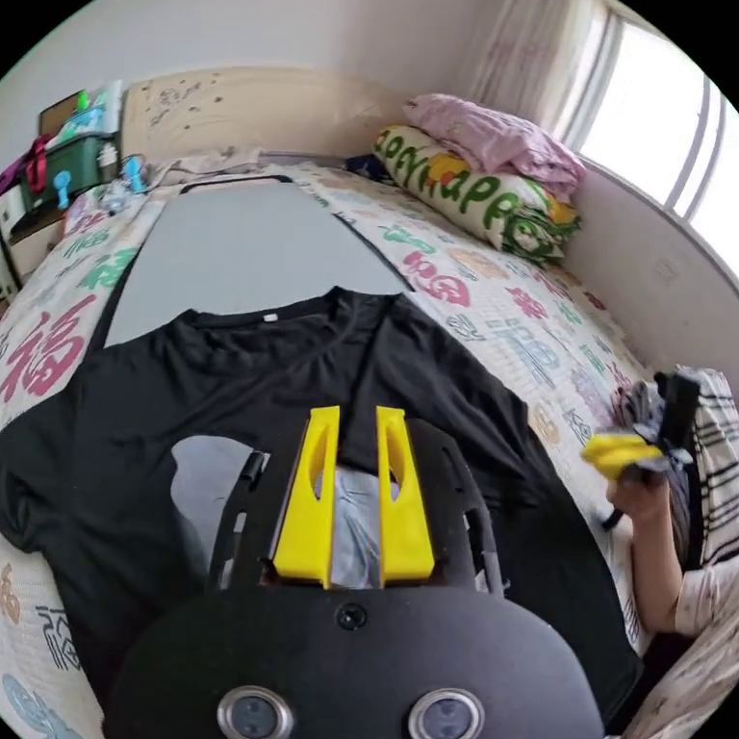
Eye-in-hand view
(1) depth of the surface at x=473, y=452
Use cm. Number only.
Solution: 28.8
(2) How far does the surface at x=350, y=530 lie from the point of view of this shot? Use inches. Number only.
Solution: 8.2
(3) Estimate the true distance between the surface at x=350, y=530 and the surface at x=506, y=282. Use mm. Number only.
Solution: 810
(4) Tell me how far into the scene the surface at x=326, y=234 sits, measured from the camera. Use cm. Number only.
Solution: 60.5
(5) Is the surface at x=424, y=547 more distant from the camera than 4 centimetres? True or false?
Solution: true
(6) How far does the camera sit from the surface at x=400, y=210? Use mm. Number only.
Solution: 1003
